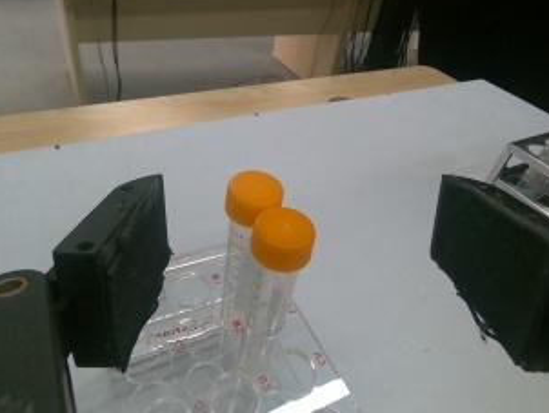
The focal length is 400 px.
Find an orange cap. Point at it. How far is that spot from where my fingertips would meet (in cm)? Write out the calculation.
Where the fingertips would meet: pixel (294, 202), depth ≈ 11.2 cm
Orange cap: pixel (284, 230), depth ≈ 12.8 cm
Forward = object depth - fingertip depth = 12.8 - 11.2 = 1.6 cm
Right of the fingertips ≈ -0.2 cm
Down from the fingertips ≈ 0.9 cm
Distance = sqrt(forward^2 + right^2 + down^2) = sqrt(1.6^2 + (-0.2)^2 + 0.9^2) = 1.8 cm
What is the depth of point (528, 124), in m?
0.500
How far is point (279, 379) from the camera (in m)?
0.144
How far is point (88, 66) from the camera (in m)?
1.600
